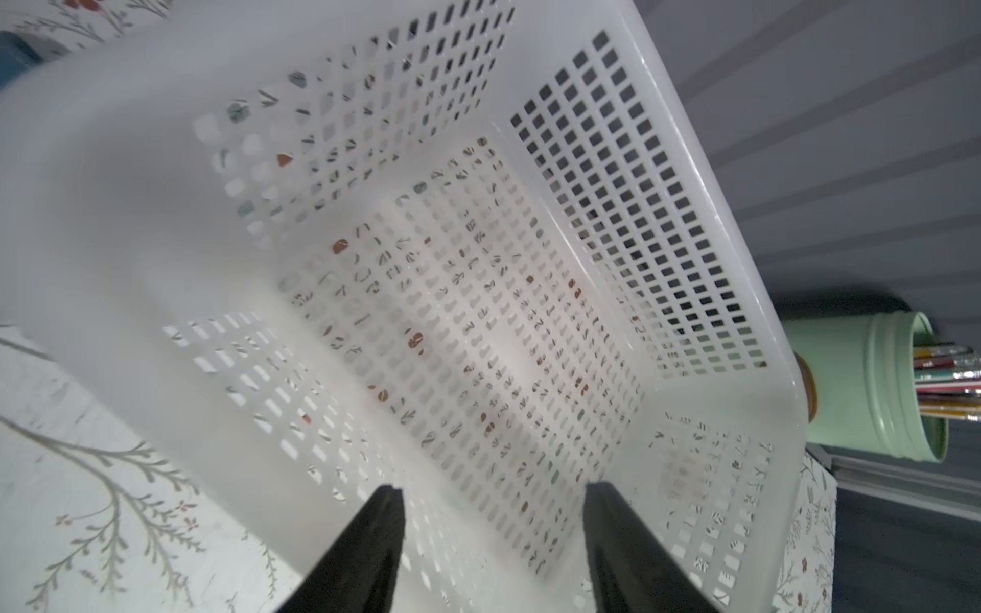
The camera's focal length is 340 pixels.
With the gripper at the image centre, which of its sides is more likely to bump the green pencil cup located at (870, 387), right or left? Right
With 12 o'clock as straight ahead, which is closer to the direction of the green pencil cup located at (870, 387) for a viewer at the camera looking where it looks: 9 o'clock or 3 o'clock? 3 o'clock
